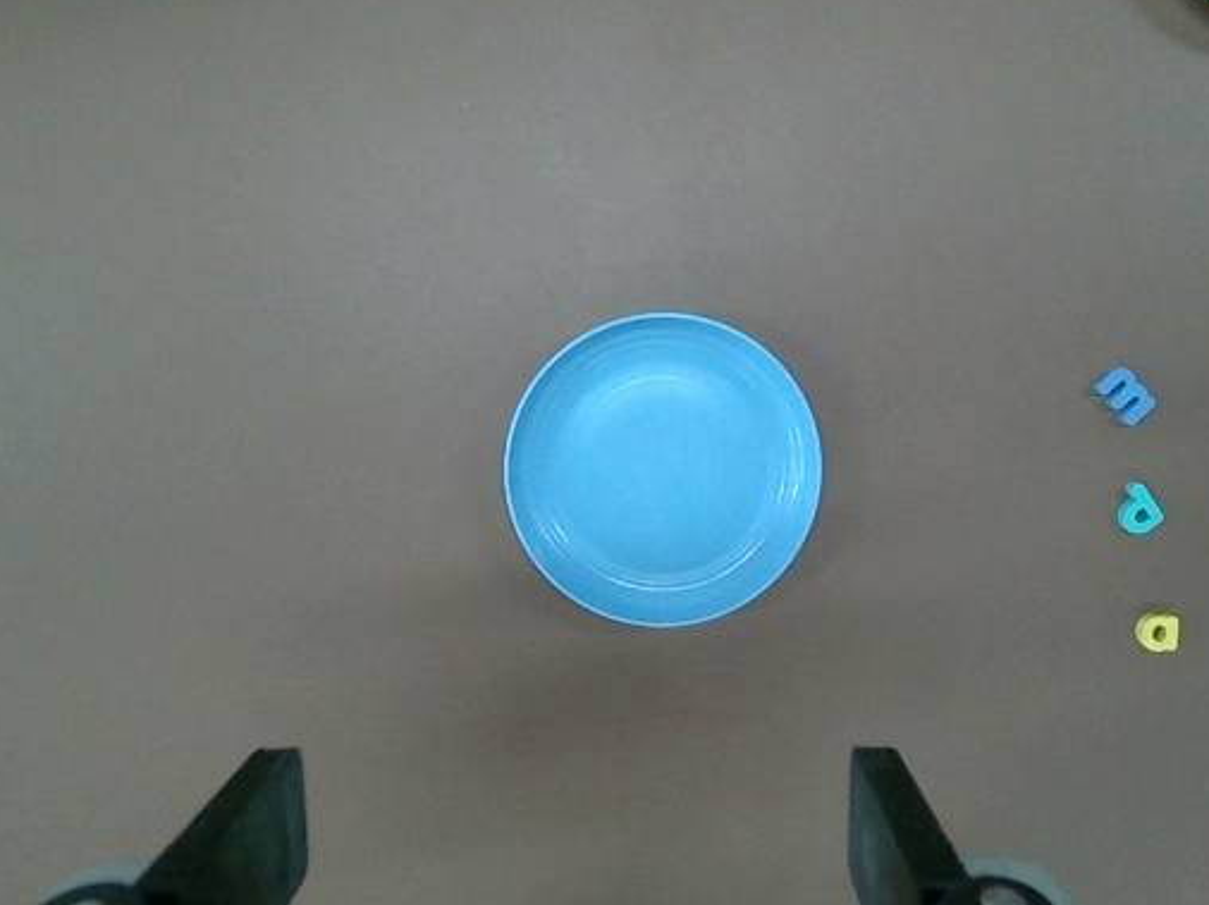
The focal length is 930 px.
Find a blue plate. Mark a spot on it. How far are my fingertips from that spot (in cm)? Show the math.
Where the fingertips would meet: pixel (580, 768), depth: about 16.4 cm
Blue plate: pixel (665, 445), depth: about 59.2 cm
Forward = object depth - fingertip depth = 59.2 - 16.4 = 42.8 cm
Right of the fingertips: about 2.8 cm
Down from the fingertips: about -4.5 cm
Distance = sqrt(forward^2 + right^2 + down^2) = sqrt(42.8^2 + 2.8^2 + (-4.5)^2) = 43.1 cm
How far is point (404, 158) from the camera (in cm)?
57.9
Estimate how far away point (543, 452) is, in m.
0.584
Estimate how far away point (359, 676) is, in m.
0.606
